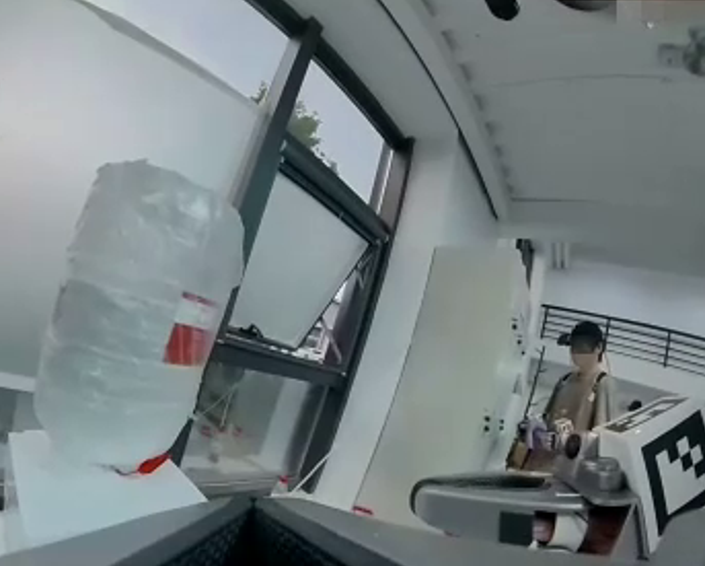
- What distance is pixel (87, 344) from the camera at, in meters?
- Its depth is about 0.278 m.
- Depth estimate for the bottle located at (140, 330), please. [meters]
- That's 0.310 m.
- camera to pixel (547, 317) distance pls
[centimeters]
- Pixel (547, 317) sits about 687.1 cm away.
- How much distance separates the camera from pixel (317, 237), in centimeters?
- Looks like 152.1 cm.
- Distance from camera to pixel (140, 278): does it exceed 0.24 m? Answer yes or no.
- yes
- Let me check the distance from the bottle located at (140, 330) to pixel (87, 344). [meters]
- It comes to 0.072 m.
